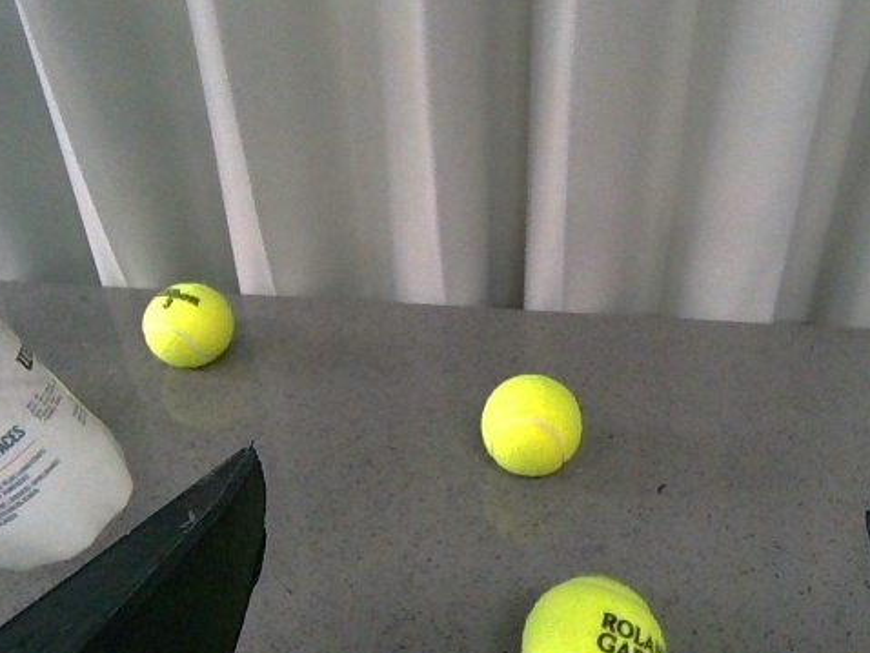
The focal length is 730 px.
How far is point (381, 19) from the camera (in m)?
0.570
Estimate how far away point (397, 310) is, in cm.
69.8
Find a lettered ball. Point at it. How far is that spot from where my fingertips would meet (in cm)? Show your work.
Where the fingertips would meet: pixel (552, 473), depth ≈ 10.0 cm
Lettered ball: pixel (190, 324), depth ≈ 57.2 cm
Forward = object depth - fingertip depth = 57.2 - 10.0 = 47.2 cm
Right of the fingertips ≈ -25.0 cm
Down from the fingertips ≈ -1.2 cm
Total distance = sqrt(forward^2 + right^2 + down^2) = sqrt(47.2^2 + (-25.0)^2 + (-1.2)^2) = 53.4 cm
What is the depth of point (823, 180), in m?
0.629
